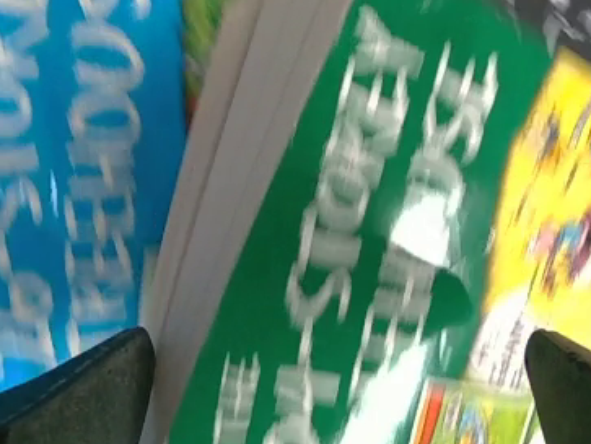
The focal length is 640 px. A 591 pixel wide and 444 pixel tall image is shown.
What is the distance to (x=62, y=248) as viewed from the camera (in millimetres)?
152

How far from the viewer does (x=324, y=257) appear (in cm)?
14.2

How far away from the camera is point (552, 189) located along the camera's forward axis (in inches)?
6.15

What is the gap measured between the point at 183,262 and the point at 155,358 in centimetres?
2.4

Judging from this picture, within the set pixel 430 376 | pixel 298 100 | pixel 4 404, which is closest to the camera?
pixel 4 404

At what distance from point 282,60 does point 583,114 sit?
0.256ft

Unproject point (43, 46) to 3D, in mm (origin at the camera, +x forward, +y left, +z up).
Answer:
(131, 49, 34)

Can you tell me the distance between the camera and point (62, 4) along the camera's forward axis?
13.0 centimetres

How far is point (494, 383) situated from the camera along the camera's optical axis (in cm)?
16.1

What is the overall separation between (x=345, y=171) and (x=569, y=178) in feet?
0.200

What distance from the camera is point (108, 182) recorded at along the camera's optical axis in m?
0.151

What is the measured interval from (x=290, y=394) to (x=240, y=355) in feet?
0.052

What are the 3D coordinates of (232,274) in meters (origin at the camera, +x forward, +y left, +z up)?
(0.134, 0.013, -0.011)

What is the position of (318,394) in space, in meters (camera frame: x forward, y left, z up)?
(0.146, -0.005, -0.040)

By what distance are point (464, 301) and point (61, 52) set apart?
106 mm

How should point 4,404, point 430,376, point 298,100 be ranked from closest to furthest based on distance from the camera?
point 4,404, point 298,100, point 430,376

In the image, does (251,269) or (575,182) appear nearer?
(251,269)

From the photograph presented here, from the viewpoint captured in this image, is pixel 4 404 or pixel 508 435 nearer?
pixel 4 404

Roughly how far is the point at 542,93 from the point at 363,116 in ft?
0.155

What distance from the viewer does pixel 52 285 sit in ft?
0.506

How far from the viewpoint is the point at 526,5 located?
24.7 centimetres

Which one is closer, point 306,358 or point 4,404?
point 4,404

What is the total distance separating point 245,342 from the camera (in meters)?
0.139
